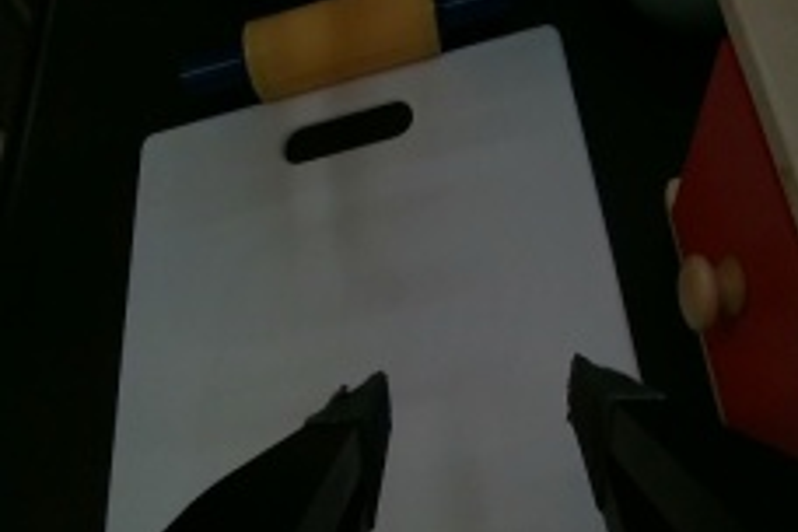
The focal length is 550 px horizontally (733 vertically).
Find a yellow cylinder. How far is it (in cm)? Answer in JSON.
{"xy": [393, 22], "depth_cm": 30.7}
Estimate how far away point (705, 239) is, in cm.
23.9
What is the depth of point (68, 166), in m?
0.350
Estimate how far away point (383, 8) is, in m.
0.306
